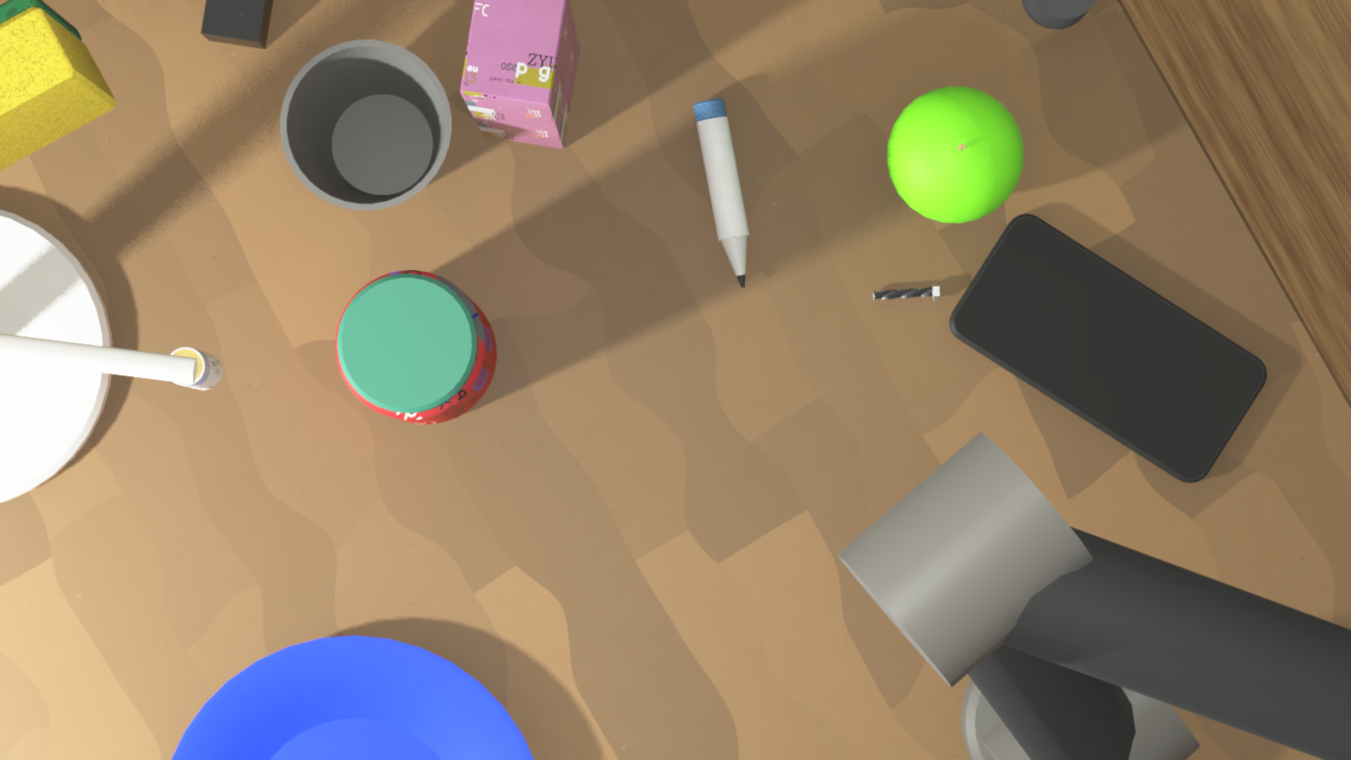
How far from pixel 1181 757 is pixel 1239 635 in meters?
0.212

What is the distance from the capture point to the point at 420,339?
4.974 ft

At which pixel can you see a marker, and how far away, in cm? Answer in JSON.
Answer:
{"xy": [723, 182], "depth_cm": 163.1}

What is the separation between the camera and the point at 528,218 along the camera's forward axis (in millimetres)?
1645

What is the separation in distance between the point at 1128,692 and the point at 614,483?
30.5 cm

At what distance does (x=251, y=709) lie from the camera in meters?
1.624

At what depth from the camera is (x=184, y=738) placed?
1618 mm

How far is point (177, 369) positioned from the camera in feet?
4.104

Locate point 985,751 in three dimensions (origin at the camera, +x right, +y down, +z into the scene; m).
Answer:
(0.143, 0.171, 1.601)

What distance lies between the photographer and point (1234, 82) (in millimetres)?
2306

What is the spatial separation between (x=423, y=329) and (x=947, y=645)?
0.370m

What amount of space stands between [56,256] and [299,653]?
8.59 inches

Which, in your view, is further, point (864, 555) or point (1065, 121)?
point (1065, 121)

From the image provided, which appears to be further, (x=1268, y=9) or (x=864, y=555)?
(x=1268, y=9)

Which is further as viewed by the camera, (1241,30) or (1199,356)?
(1241,30)

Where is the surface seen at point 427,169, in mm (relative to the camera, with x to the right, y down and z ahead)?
(-114, -97, 1611)

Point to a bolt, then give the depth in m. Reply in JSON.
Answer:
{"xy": [910, 292], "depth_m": 1.638}

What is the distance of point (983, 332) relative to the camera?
5.363 feet

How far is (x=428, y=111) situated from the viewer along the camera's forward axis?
5.308ft
